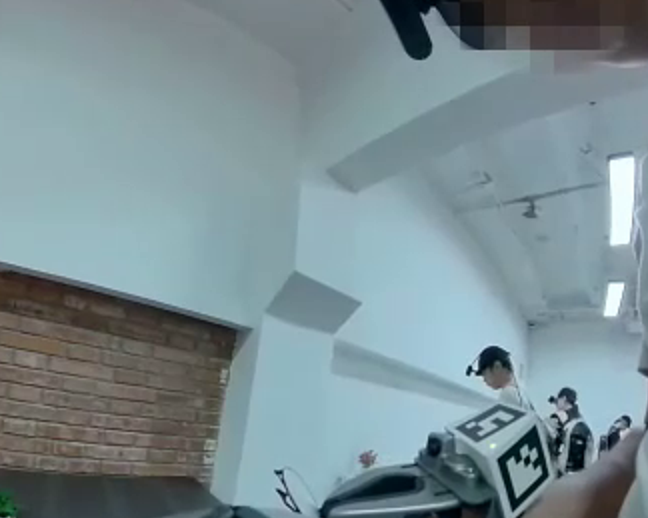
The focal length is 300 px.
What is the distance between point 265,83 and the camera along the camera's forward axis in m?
1.653

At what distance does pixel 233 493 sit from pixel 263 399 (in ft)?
1.298

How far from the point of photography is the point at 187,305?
39.09 inches

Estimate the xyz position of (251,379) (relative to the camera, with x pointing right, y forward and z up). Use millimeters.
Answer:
(-266, 1071, -453)

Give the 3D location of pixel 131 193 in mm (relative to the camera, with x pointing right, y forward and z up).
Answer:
(-652, 956, 273)

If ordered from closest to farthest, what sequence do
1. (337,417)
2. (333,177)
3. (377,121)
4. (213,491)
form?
(213,491)
(377,121)
(333,177)
(337,417)

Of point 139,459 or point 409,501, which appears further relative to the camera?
point 139,459

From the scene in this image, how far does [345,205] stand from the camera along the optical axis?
4.763 ft

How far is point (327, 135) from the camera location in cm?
150.4

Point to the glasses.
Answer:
[293, 491]

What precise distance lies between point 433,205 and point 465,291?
0.851 metres

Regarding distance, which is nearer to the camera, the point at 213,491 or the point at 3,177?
the point at 3,177

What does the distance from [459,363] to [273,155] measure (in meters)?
2.254

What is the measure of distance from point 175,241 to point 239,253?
27.2 centimetres

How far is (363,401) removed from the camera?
1.746m

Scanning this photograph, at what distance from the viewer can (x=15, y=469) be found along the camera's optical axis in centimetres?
46.4

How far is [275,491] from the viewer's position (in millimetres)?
982

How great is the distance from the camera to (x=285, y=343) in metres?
1.200
